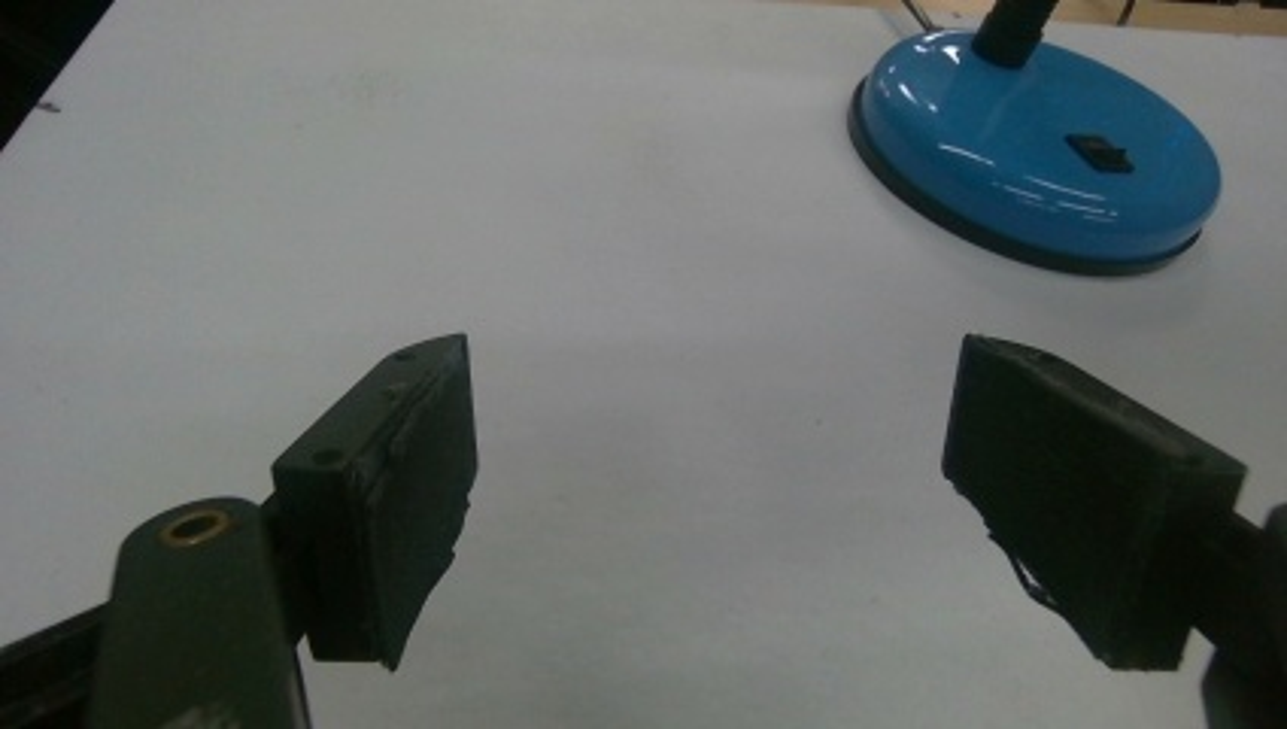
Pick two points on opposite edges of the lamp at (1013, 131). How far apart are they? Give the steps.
Real span ≈ 13.2 cm
Edge pixels: (908, 39), (1159, 260)
Span in the image = sqrt((1159 - 908)^2 + (260 - 39)^2) = 334 px
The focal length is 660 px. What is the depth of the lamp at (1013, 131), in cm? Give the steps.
Depth = focal length * real span / span in the image = 660 * 13.2 / 334 = 26.1 cm
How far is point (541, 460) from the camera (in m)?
0.157
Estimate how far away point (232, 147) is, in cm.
21.4
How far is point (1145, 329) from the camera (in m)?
0.220
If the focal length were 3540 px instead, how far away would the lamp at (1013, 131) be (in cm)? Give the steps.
Depth = focal length * real span / span in the image = 3540 * 13.2 / 334 = 139.9 cm
